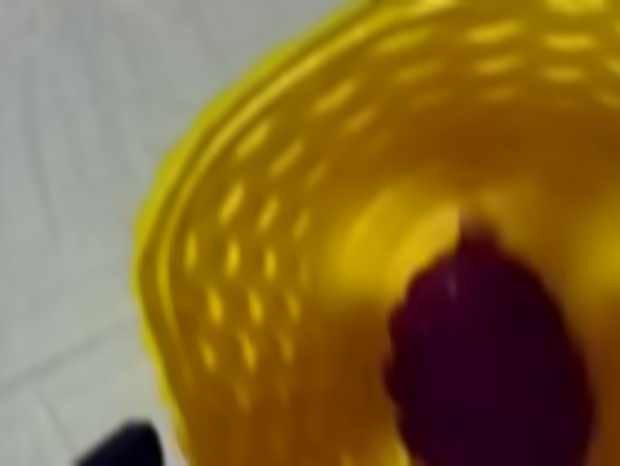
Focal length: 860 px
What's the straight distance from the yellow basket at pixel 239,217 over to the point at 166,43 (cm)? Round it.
~13 centimeters.
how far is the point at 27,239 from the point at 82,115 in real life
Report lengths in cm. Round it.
~6 centimeters.
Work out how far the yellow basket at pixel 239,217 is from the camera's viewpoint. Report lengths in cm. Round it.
~25 centimeters.
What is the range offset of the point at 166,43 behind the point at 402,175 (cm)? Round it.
~5 centimeters.
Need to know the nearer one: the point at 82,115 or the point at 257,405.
The point at 257,405.
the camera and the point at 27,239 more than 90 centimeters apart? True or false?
False.
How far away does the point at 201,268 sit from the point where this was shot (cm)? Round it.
~24 centimeters.
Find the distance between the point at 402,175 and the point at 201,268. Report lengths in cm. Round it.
~9 centimeters.
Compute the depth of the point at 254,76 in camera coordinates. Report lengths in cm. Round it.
~22 centimeters.
